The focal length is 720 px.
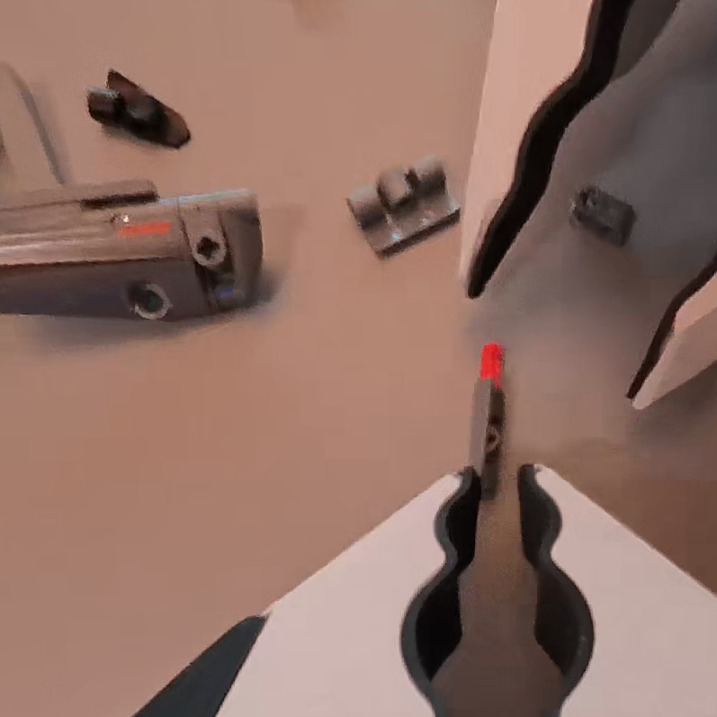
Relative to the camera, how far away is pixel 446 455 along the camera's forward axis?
6.81 inches

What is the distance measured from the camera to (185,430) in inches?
7.21

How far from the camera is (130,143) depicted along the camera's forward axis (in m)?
0.213

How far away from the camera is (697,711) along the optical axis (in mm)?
67

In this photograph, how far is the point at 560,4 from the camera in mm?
141

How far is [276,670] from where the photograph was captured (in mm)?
83
